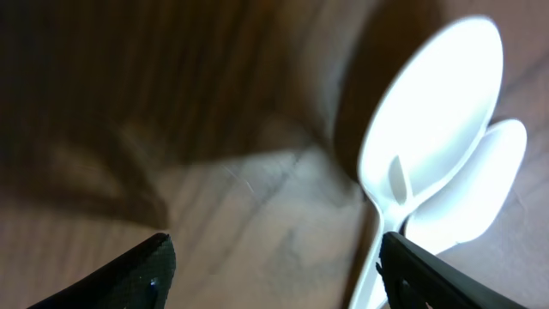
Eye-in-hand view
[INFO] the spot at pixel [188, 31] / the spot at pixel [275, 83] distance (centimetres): 2.7
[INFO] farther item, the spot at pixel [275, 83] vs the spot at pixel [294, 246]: spot at pixel [294, 246]
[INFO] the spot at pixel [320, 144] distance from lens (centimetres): 9.4
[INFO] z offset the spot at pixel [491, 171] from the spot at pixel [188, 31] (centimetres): 3.0
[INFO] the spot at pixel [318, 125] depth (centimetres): 9.1
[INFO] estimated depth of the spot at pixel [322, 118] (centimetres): 8.9
